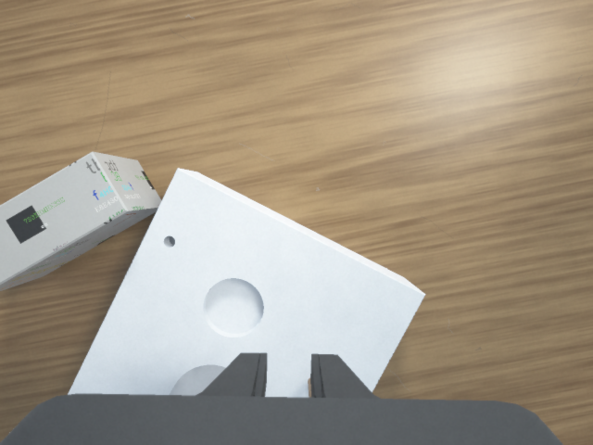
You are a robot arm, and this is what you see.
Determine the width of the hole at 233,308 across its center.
2.9cm

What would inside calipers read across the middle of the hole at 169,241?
0.6cm

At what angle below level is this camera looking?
85°

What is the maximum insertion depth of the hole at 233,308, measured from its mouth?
0.5cm

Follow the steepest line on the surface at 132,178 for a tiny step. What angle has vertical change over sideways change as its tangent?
90°

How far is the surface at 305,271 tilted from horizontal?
0°

